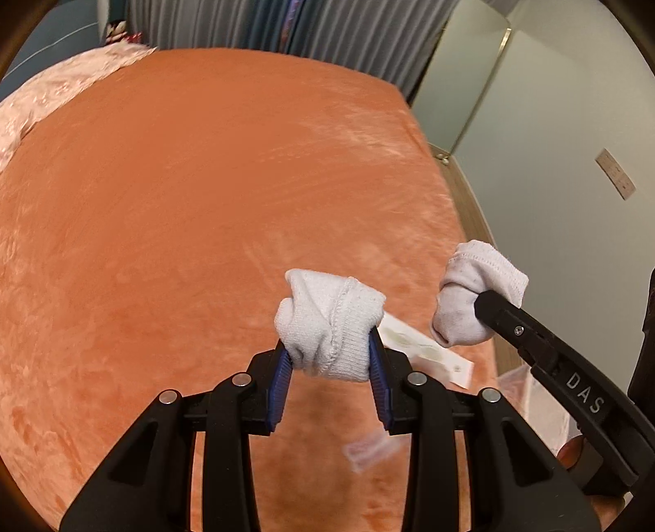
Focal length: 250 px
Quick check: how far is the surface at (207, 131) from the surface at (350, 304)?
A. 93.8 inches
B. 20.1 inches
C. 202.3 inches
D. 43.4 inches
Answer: B.
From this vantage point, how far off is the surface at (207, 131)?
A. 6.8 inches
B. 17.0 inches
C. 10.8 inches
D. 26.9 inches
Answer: B.
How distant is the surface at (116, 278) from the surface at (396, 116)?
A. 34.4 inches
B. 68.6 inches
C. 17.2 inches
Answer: A.
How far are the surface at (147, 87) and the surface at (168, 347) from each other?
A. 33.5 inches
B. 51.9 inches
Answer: A.
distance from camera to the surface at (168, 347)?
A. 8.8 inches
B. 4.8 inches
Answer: A.
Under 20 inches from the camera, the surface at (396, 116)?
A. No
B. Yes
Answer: A.
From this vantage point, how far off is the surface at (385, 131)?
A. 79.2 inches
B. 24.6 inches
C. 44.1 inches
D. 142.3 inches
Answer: B.
